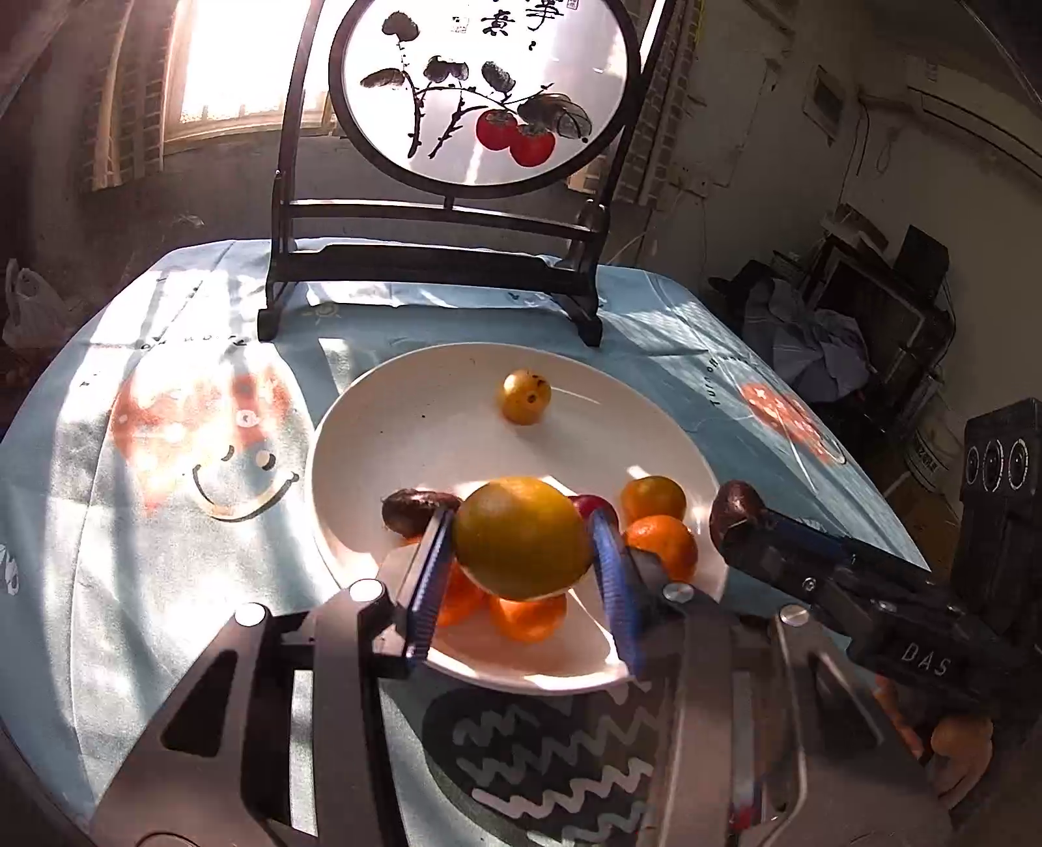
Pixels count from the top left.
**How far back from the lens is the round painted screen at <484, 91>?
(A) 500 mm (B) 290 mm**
B

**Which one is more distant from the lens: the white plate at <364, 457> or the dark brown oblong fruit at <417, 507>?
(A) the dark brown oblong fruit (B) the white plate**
B

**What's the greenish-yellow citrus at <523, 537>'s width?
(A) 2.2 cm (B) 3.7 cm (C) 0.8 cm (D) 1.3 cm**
B

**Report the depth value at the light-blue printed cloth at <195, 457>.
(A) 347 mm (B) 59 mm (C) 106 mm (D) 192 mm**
D

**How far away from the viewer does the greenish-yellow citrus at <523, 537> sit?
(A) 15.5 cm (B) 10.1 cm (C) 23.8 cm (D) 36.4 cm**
B

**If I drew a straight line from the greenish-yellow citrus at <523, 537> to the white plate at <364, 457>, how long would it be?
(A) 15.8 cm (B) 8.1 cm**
A

